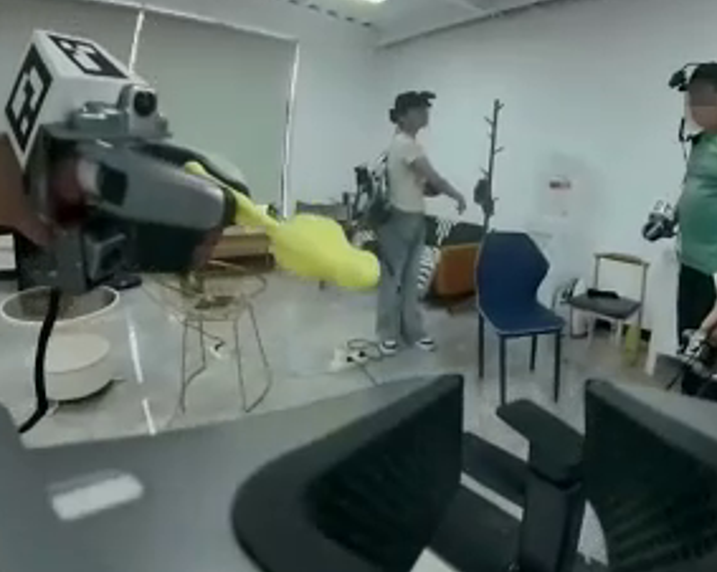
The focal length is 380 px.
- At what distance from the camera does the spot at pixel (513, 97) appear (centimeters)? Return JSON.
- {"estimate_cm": 294.7}
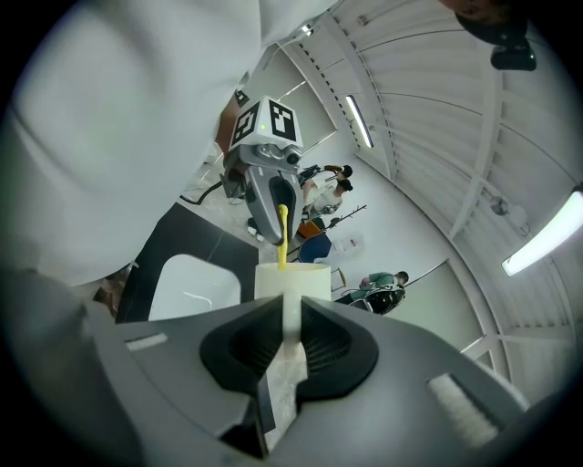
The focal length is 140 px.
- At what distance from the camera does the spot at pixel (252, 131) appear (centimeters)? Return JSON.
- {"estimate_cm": 14.0}
